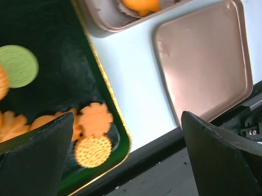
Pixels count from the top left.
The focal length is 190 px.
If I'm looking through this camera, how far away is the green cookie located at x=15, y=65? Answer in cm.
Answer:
19.2
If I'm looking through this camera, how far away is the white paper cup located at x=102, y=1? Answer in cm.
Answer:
22.3
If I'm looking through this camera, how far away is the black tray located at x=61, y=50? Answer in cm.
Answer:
21.7
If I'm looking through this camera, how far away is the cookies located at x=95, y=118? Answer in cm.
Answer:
23.2
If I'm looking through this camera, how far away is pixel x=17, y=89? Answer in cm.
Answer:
20.4
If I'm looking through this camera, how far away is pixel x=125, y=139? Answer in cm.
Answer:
25.9
